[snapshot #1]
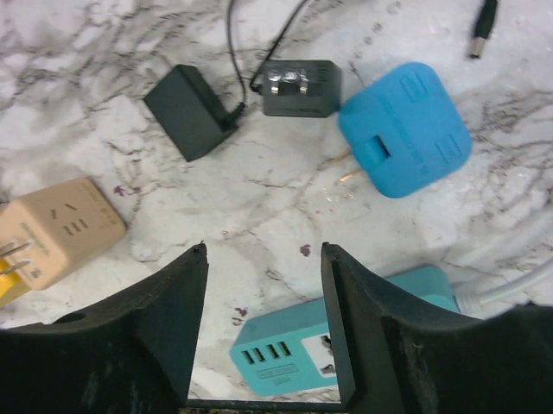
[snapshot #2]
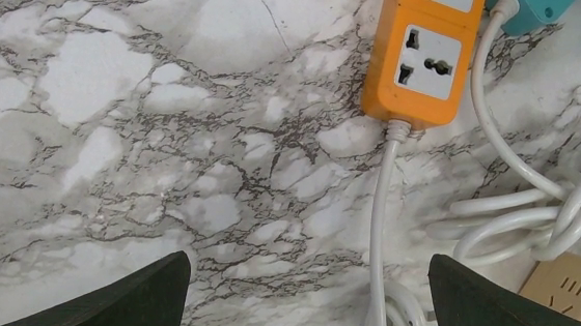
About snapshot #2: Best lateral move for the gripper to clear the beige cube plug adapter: left.
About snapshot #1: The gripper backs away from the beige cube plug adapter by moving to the right.
